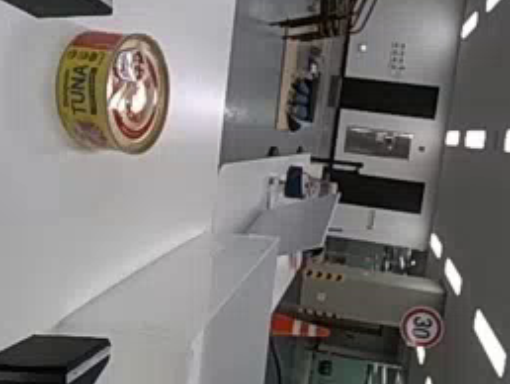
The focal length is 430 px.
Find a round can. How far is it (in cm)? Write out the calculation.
Location: (111, 86)
Opposite edges: (113, 34), (113, 149)
Apparent size = 149 - 34 = 115 px
Physical size ~ 6.9 cm
Depth = focal length * physical size / apparent size = 430 * 6.9 / 115 = 25.8 cm
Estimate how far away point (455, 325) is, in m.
6.78
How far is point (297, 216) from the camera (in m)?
1.12
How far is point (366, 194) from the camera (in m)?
10.27
